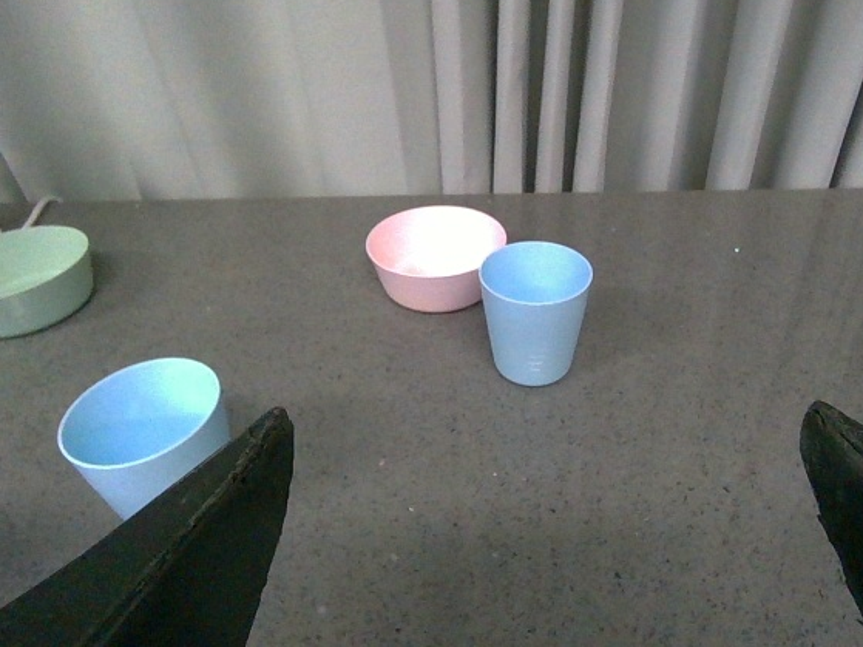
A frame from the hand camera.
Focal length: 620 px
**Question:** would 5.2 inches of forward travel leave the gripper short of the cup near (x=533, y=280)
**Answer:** yes

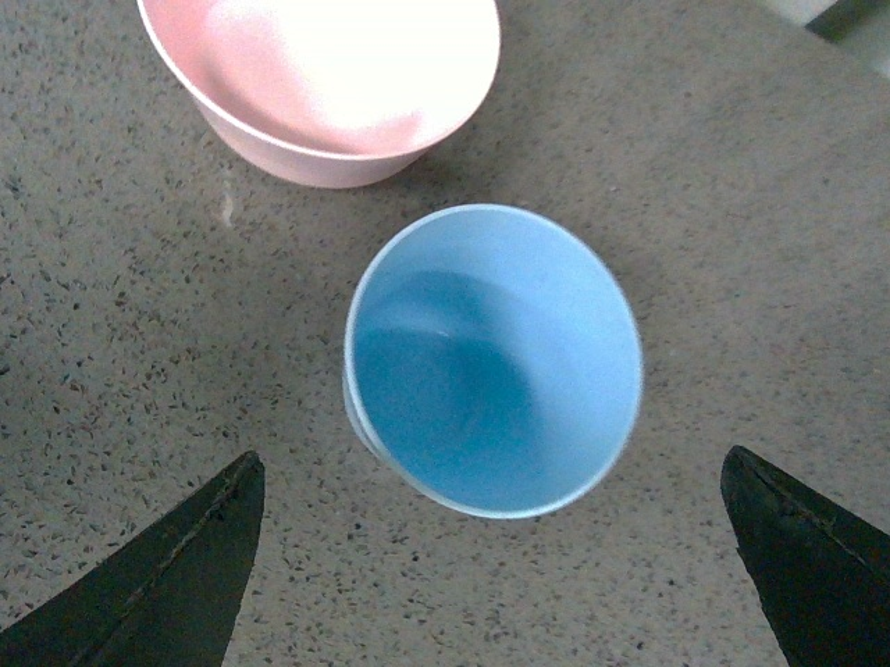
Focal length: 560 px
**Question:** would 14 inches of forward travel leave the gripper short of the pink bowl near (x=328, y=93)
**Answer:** no

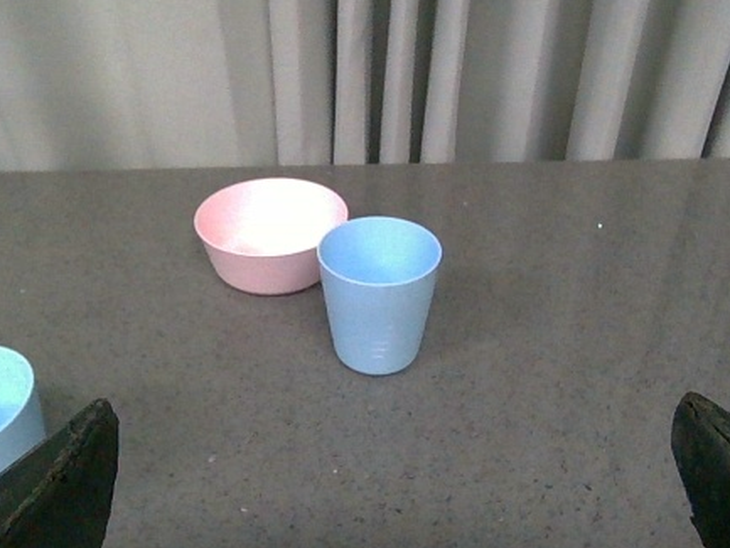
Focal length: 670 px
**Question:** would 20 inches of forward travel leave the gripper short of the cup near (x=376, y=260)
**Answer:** no

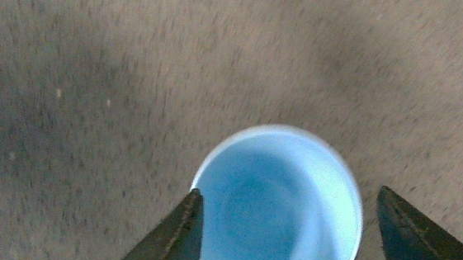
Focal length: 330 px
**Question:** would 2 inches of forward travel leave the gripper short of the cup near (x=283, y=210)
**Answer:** yes

